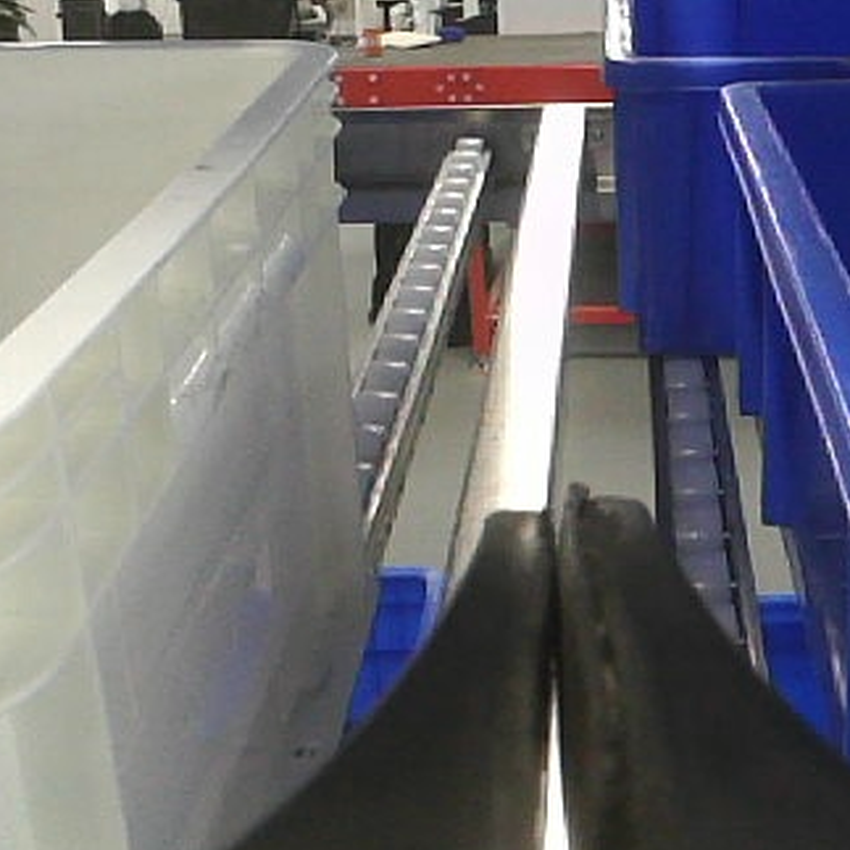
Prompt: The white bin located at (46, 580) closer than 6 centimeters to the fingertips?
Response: No

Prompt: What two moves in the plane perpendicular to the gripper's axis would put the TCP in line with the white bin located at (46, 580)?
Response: Left: 9.0 centimeters and down: 6.7 centimeters

